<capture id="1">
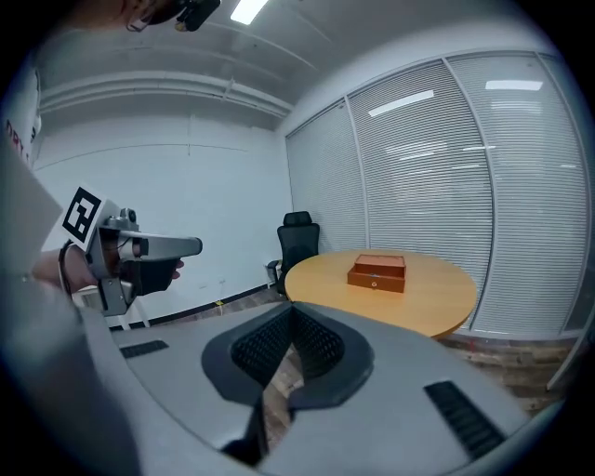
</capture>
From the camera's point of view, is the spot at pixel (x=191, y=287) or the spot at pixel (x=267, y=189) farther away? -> The spot at pixel (x=267, y=189) is more distant.
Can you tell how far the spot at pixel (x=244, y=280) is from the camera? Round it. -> About 1.9 m from the camera.
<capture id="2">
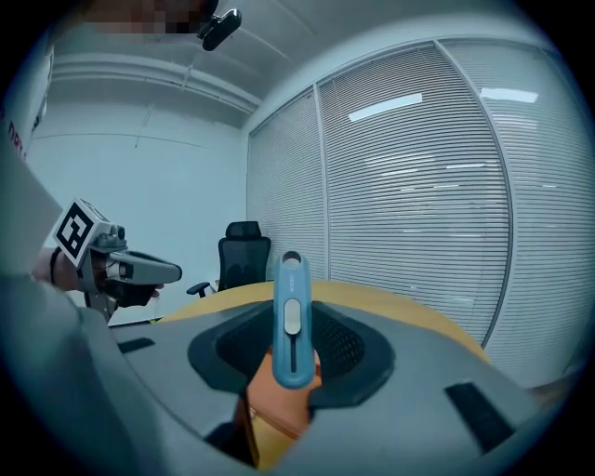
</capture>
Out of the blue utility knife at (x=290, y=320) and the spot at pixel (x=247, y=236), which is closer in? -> The nearer one is the blue utility knife at (x=290, y=320).
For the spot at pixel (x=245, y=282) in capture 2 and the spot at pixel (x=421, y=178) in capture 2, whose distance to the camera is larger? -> The more distant is the spot at pixel (x=245, y=282) in capture 2.
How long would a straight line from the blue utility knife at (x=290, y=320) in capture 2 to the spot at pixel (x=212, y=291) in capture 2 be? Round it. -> It comes to 2.0 m.
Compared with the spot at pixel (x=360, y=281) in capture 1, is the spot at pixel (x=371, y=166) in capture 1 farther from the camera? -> Yes
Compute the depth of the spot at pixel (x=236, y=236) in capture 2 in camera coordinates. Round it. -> About 1.3 m.
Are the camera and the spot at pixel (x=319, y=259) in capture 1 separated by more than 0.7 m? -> Yes
